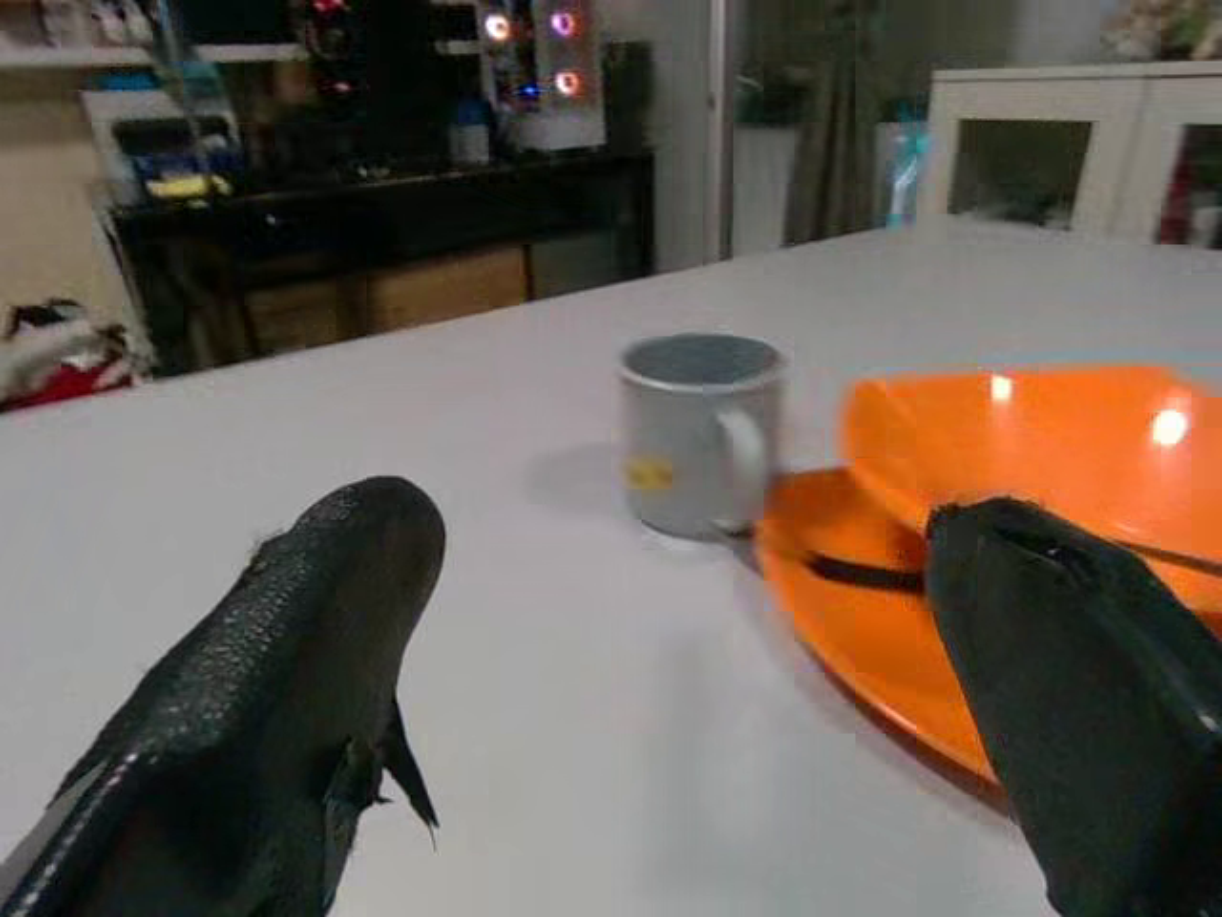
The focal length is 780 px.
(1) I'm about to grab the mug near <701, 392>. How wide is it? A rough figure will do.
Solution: 7 cm
